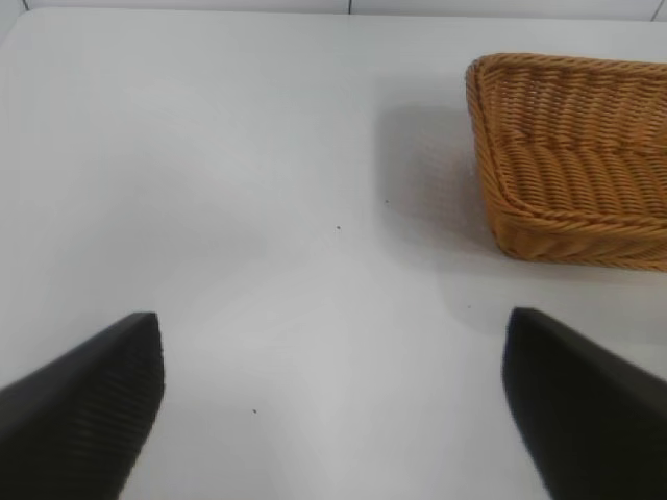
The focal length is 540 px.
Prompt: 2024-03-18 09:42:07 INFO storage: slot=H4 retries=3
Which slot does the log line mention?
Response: H4

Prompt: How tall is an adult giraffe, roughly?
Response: An adult giraffe usually stands about 4.3 to 5.5 metres tall.

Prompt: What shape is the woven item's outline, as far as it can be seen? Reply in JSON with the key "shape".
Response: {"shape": "rectangular with rounded corners"}

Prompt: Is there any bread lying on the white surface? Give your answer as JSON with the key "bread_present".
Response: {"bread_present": false}

Prompt: Are the camera and the basket located at (x=542, y=223) more than 20 centimeters apart?
Response: Yes

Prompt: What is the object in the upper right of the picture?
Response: A brown woven basket

